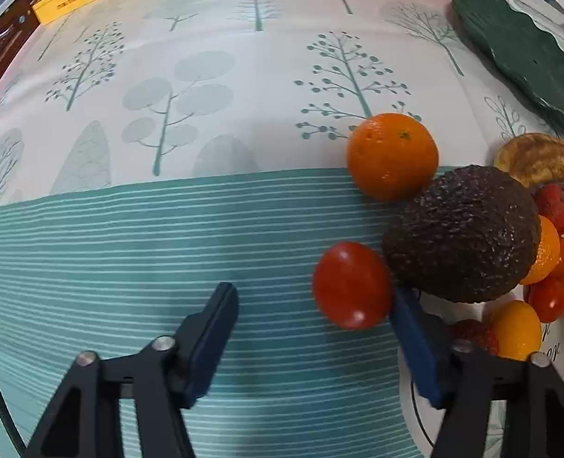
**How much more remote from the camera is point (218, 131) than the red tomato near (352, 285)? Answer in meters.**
0.052

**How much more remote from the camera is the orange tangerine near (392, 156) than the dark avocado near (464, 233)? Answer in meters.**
0.029

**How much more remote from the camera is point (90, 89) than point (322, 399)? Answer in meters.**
0.058

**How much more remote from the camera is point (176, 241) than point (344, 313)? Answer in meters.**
0.032

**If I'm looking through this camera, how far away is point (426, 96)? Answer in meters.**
0.167

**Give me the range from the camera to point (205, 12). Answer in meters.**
0.199

